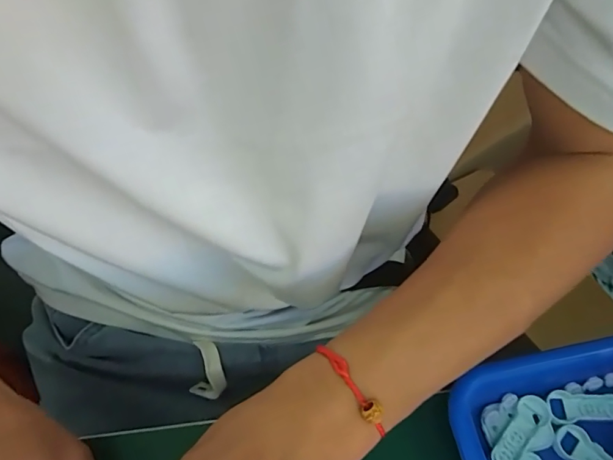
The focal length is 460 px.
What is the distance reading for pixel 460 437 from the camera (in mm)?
235

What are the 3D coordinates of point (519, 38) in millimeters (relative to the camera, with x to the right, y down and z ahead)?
(74, -66, 162)

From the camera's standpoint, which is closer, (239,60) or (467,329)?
(239,60)

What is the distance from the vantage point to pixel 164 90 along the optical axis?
0.537 ft

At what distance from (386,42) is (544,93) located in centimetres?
8.9

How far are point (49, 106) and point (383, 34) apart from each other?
114mm

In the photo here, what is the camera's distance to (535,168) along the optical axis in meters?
0.208

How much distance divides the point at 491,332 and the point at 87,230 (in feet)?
0.649

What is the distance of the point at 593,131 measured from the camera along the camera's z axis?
192 millimetres

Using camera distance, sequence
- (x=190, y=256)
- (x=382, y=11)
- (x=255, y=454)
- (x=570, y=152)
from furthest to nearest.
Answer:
1. (x=190, y=256)
2. (x=570, y=152)
3. (x=255, y=454)
4. (x=382, y=11)

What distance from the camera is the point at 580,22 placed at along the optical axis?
0.159 metres

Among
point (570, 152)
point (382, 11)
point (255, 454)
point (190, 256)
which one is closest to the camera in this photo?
point (382, 11)

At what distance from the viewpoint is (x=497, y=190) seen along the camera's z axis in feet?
0.705

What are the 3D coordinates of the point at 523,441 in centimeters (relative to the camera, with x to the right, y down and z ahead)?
(12.3, 12.1, 24.5)

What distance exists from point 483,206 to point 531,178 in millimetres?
24

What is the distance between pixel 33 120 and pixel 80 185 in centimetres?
3.8

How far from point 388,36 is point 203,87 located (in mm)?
64

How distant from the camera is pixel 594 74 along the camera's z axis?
0.569ft

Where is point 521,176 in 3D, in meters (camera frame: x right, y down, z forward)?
(0.100, -0.024, 0.210)

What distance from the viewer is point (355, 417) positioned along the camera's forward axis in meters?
0.191

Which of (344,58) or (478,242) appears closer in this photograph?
(344,58)

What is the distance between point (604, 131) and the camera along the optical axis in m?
0.190

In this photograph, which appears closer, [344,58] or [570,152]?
[344,58]
